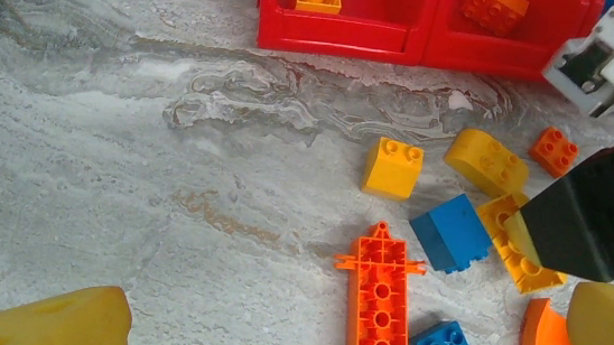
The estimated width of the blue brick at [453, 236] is 4.2cm.
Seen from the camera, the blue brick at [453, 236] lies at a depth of 28.1cm.
